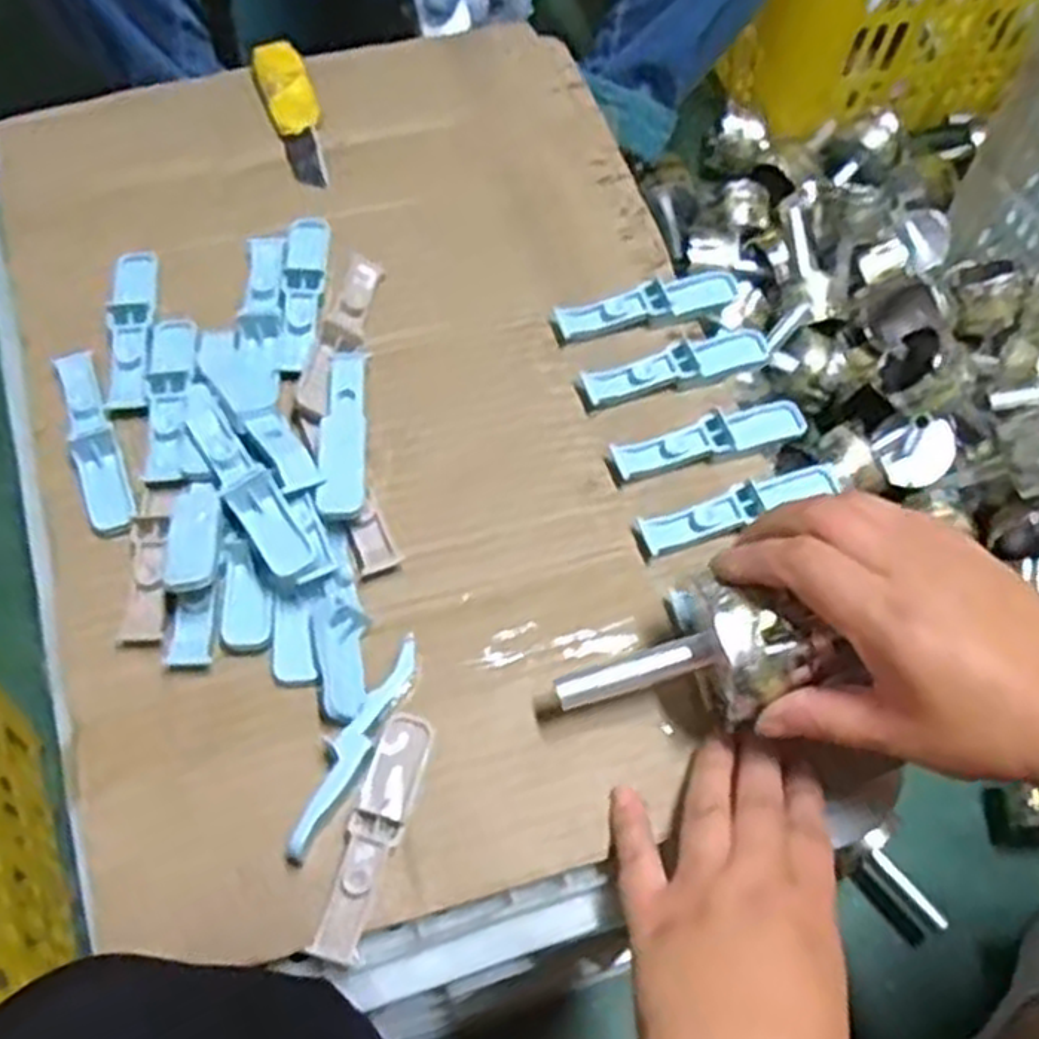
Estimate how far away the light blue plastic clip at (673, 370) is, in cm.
49.9
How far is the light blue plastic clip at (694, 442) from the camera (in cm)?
48.3
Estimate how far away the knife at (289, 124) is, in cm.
55.5
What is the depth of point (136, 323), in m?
0.484
